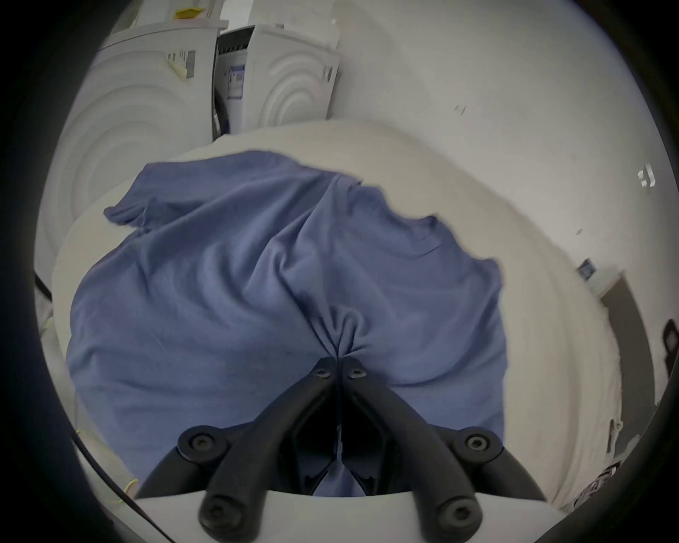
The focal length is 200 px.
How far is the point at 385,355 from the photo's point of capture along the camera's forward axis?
0.142 metres

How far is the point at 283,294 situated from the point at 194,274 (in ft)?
0.275

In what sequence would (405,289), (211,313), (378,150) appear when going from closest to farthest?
(211,313), (405,289), (378,150)

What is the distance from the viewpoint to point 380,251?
0.698 feet

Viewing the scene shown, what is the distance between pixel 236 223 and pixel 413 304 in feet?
0.619

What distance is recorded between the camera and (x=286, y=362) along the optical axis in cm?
12.5

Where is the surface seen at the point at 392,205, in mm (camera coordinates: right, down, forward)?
(79, -100, 287)

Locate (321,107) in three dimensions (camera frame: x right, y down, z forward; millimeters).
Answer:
(-83, -766, 726)

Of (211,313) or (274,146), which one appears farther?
(274,146)

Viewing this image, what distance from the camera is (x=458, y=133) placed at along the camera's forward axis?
0.698 meters

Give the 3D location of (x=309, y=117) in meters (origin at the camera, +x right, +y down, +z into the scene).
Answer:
(-0.132, -0.674, 0.697)

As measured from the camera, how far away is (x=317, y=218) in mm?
201

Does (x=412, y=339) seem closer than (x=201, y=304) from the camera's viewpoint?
No

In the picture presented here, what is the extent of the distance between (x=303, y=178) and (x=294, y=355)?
0.200m

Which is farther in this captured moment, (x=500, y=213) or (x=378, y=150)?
(x=500, y=213)

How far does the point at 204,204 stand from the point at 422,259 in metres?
0.253

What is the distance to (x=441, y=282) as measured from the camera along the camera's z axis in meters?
0.200

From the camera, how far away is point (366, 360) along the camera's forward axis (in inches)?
5.38

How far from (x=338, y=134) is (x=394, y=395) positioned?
23.97 inches

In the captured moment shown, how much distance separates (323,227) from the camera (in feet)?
0.646

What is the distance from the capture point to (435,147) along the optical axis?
2.633 feet

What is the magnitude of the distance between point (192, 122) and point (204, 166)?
0.942ft

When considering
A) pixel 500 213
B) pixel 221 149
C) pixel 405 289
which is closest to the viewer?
pixel 405 289
